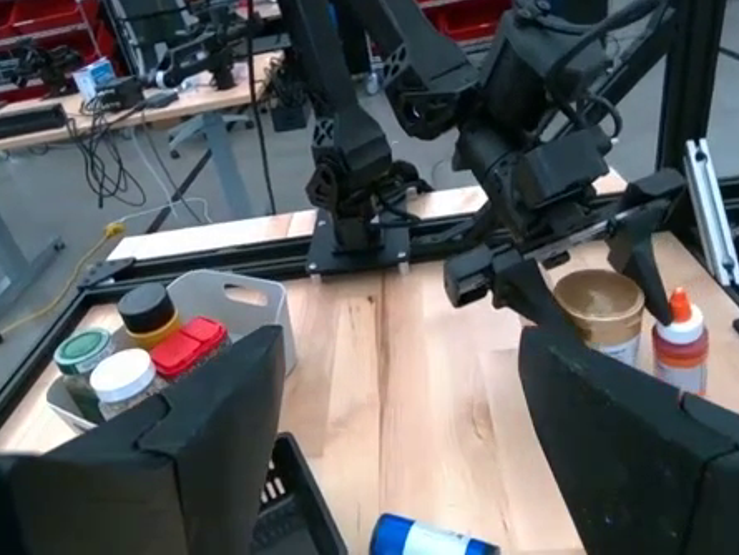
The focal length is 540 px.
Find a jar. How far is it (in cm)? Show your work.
Pixel: (80, 353)
Endpoints: (74, 401), (87, 329)
Span in the image = sqrt((87 - 74)**2 + (401 - 329)**2) = 73 px
Actual span ~ 5.9 cm
Depth = focal length * actual span / span in the image = 540 * 5.9 / 73 = 43.6 cm
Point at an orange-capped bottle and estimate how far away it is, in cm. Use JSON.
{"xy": [681, 338], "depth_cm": 37.0}
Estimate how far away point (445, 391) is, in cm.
47.4
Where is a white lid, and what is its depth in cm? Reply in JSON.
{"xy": [125, 373], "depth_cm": 39.5}
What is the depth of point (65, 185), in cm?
370.5
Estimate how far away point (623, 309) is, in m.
0.364
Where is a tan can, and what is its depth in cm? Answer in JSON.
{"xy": [597, 294], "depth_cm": 38.0}
